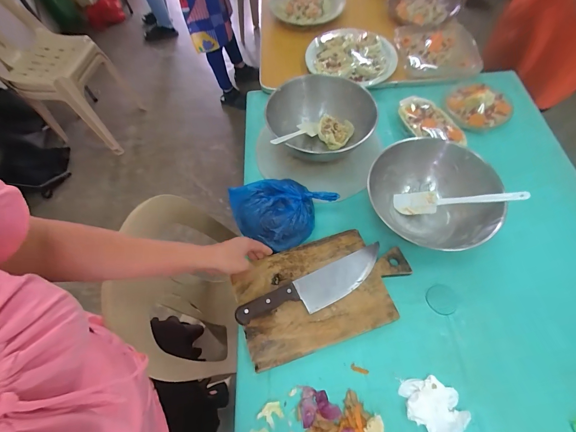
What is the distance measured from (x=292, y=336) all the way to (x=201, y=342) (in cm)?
51.8

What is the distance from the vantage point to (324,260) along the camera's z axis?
0.557 meters

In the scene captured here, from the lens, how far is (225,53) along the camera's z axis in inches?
76.21

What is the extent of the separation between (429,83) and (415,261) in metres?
0.524

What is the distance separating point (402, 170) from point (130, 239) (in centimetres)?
53.4

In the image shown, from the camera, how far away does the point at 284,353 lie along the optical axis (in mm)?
481

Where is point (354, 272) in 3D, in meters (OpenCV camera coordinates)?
(0.124, 0.105, 0.530)

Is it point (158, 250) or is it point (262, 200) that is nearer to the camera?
point (158, 250)

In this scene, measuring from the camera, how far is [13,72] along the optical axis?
1.516 meters

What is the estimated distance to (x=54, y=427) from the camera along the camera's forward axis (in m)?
0.188

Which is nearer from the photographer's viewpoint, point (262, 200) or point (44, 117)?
point (262, 200)

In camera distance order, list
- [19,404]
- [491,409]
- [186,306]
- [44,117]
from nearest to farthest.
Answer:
[19,404], [491,409], [186,306], [44,117]

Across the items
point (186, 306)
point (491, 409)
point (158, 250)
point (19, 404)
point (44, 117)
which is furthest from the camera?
point (44, 117)

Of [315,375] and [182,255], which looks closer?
[182,255]

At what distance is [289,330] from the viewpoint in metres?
0.498

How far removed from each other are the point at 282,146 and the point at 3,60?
186.2 centimetres

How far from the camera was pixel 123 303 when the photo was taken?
0.507 metres

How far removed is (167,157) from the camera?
5.579ft

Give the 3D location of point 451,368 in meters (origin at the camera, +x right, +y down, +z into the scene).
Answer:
(0.273, 0.254, 0.470)

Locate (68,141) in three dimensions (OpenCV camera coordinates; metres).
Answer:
(-1.512, -0.511, 1.947)

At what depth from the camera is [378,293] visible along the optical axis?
0.521 metres

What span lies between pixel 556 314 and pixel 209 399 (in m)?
0.799

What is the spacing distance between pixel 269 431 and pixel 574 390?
0.491m
